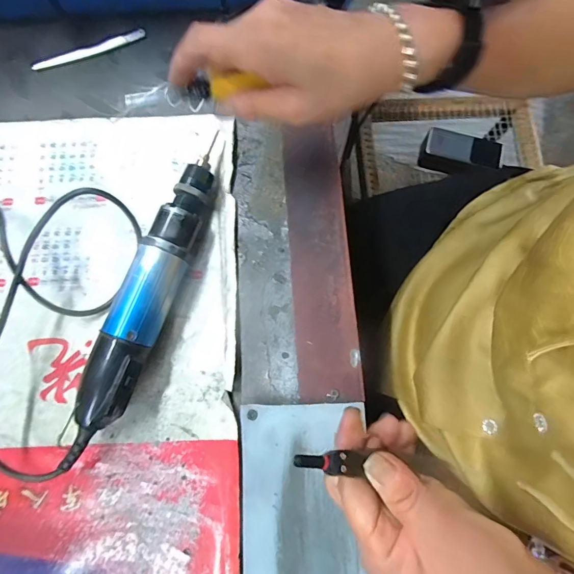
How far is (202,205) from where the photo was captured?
316mm

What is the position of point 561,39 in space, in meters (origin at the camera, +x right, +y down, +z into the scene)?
(0.189, -0.171, 0.274)

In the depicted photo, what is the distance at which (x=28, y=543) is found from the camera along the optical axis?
0.963 feet

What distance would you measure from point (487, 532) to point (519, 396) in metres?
0.091

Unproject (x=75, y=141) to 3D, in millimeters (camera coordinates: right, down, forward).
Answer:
(-187, -129, 353)

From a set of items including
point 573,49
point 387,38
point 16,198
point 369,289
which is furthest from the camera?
point 369,289

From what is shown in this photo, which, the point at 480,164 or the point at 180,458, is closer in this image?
the point at 180,458

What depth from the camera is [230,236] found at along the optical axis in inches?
13.18

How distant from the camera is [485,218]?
38.9 cm

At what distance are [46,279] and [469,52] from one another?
35.4 cm

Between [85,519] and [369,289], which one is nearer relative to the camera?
[85,519]

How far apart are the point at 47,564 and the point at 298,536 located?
0.187m

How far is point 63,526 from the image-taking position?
0.294m

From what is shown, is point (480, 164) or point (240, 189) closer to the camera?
point (240, 189)

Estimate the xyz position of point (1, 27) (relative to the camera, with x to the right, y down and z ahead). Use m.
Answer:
(-0.266, -0.242, 0.371)

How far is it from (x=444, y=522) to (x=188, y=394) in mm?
194

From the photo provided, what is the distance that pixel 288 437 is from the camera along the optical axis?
0.298 m

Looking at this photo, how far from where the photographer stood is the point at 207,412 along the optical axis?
30.8 cm

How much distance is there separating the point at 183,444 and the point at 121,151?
254mm

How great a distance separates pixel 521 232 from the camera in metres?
0.336

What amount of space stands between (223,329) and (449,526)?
19.7cm

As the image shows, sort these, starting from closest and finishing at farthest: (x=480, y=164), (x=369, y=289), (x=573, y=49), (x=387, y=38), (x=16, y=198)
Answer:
(x=387, y=38), (x=573, y=49), (x=16, y=198), (x=369, y=289), (x=480, y=164)

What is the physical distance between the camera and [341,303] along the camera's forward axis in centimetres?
32.1
